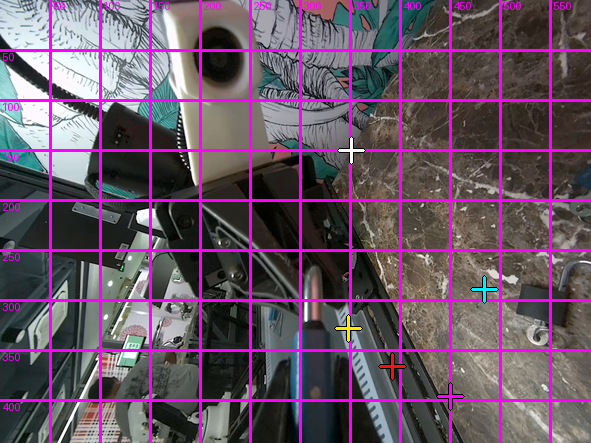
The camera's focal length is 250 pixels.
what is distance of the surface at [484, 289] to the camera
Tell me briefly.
The surface at [484, 289] sits about 26.2 centimetres away.
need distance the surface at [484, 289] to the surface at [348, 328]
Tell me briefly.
Estimated: 24.8 centimetres.
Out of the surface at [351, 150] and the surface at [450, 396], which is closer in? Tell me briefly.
The surface at [450, 396] is closest.
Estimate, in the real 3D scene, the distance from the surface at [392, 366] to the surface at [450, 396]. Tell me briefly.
Looks like 8.9 centimetres.
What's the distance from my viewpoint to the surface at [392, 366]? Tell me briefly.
Roughly 34.2 centimetres from the viewpoint.
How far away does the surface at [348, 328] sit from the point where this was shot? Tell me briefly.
The depth is 45.0 centimetres.
